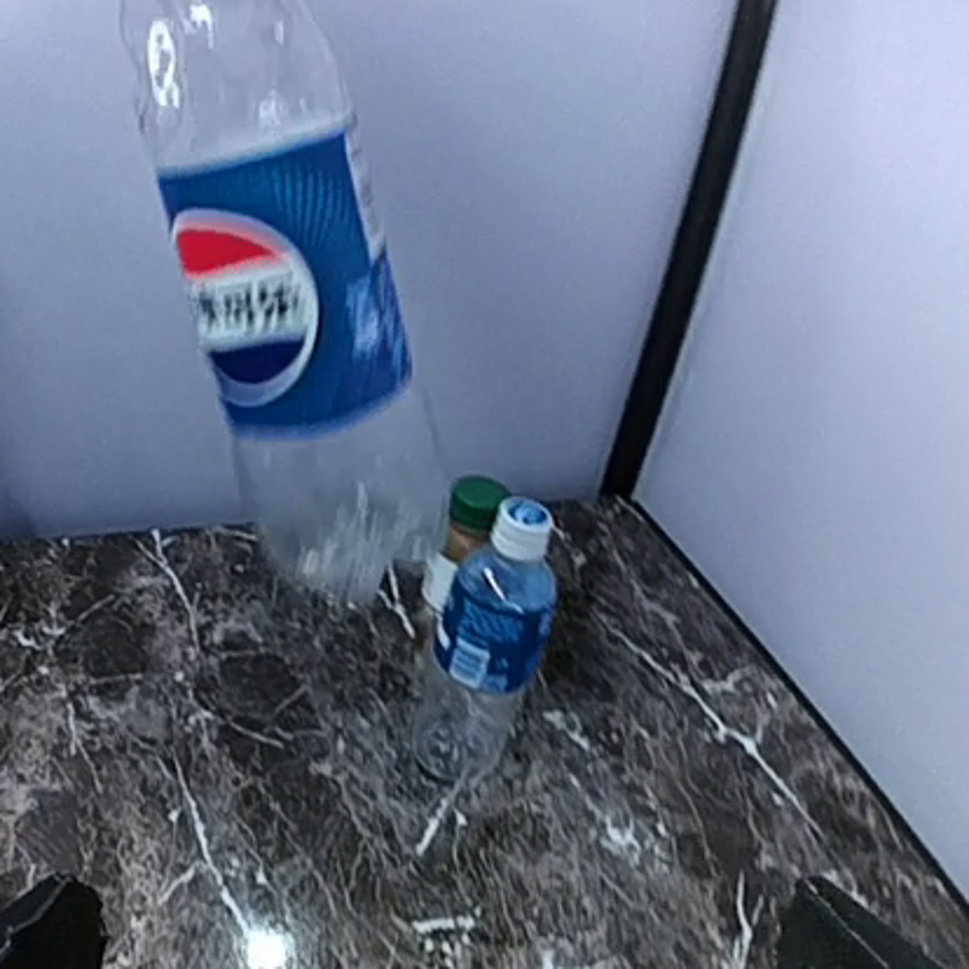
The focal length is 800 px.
How wide do my fingers need to spread to hold the pale cap at pixel column 520, row 527 in cm? Answer in a sentence.
Answer:
The pale cap at pixel column 520, row 527 has a width of 3.1 centimeters.
Find the depth of the pale cap at pixel column 520, row 527. In cm, please. Answer in a sentence.
Answer:
Looking through the camera, the pale cap at pixel column 520, row 527 is about 43.7 centimeters away.
